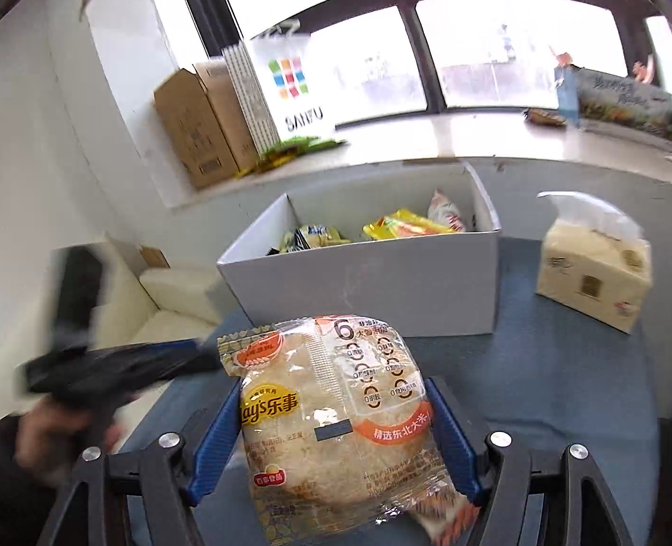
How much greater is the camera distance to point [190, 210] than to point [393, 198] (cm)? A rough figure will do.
35
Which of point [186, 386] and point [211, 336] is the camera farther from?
point [211, 336]
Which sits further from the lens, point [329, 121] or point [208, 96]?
point [329, 121]
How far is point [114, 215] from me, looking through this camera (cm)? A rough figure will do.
107
